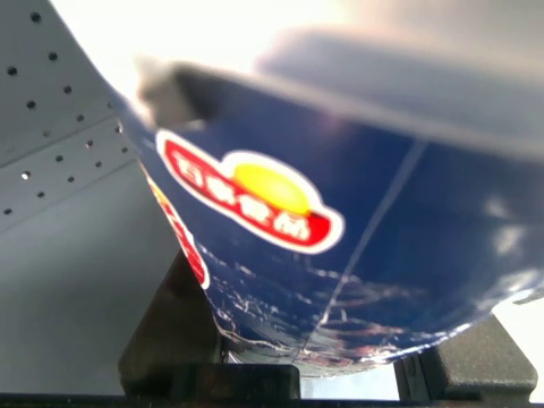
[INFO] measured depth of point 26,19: 200 millimeters
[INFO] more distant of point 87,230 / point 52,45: Point 87,230
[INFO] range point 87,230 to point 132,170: 64 millimeters
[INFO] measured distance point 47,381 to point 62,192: 130 millimeters
